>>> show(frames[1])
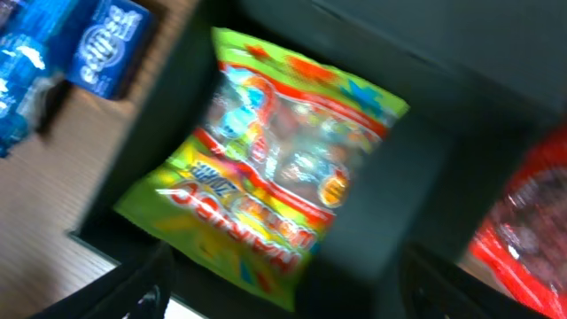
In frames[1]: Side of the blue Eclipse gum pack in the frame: left.
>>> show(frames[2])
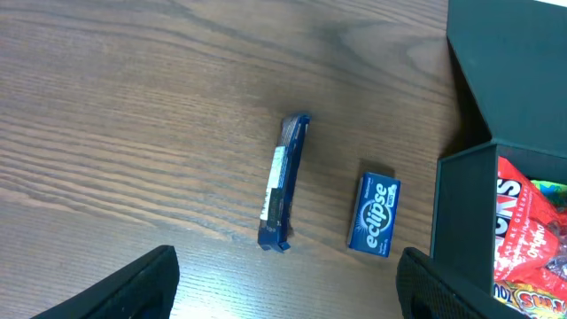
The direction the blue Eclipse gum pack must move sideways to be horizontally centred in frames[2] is left.
